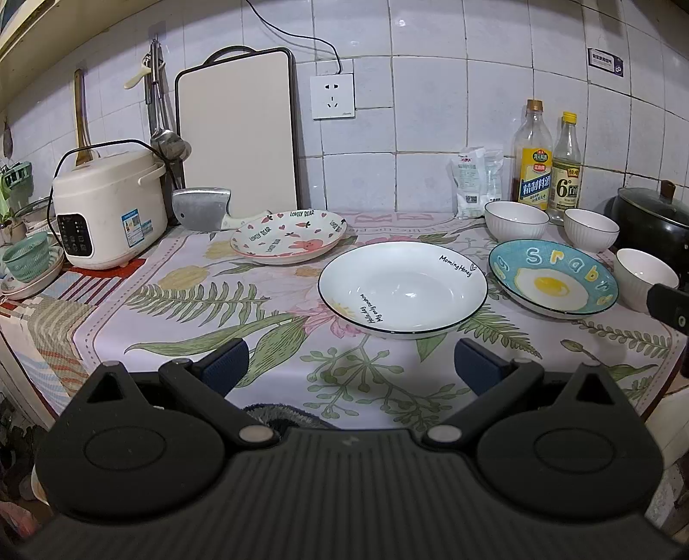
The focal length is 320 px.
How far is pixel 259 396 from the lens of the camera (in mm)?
312

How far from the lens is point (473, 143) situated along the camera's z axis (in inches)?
23.72

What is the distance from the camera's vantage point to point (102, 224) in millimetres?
468

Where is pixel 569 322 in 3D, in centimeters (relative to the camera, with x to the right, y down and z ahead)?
(27.4, 7.1, 32.3)

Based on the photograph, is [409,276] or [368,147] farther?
[368,147]

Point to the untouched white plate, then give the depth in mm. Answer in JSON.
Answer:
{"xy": [403, 290], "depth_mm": 408}

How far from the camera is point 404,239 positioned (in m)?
0.560

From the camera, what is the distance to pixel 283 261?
0.478 metres

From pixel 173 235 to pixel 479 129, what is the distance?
709mm

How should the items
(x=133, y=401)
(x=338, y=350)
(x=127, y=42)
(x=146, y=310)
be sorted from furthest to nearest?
(x=127, y=42) → (x=146, y=310) → (x=338, y=350) → (x=133, y=401)

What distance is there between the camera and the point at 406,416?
0.277 meters

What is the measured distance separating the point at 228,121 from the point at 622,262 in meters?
0.765

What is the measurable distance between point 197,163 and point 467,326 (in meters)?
0.622

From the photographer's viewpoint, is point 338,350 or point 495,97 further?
point 495,97

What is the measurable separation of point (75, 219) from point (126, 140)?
10.84 inches

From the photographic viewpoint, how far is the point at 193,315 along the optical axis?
15.45 inches

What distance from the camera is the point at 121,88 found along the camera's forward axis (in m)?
0.578

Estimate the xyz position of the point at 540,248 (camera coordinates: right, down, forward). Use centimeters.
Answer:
(31.0, -2.6, 45.0)
